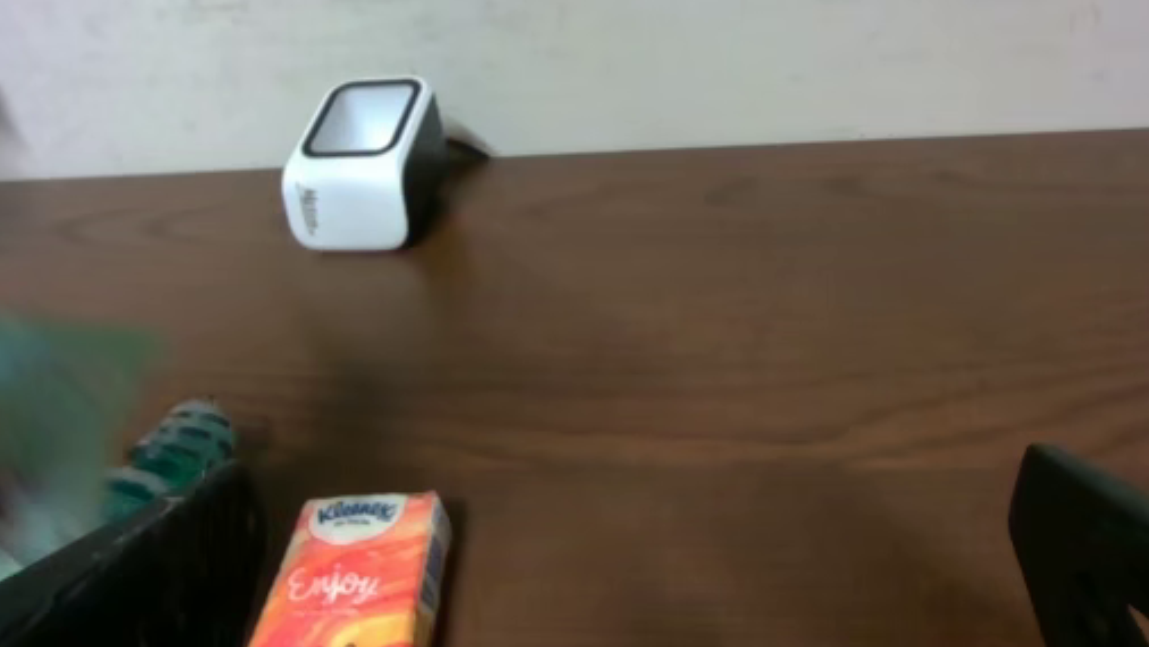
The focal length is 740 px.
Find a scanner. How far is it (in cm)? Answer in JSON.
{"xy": [362, 157], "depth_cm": 47.7}
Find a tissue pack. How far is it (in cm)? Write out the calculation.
Position in the image: (348, 577)
Opposite edges: (275, 578), (441, 578)
Size in pixels = 441 − 275 = 166 px
True size ≈ 5.5 cm
Distance = focal length × true size ÷ size in pixels = 740 × 5.5 ÷ 166 = 24.5 cm
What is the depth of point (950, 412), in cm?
32.7
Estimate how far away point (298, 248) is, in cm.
51.3
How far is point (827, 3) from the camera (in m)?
0.54
